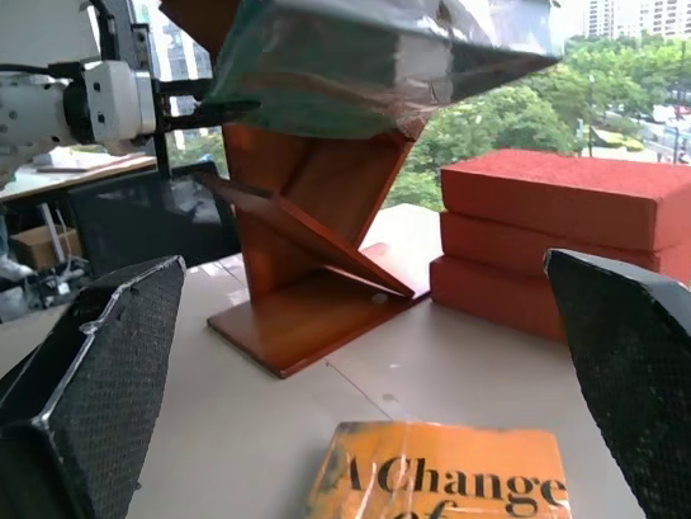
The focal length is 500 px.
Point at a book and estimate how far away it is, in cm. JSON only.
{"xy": [387, 468], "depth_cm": 30.9}
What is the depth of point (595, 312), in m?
0.083
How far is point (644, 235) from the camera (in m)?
0.399
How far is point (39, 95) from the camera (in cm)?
35.0
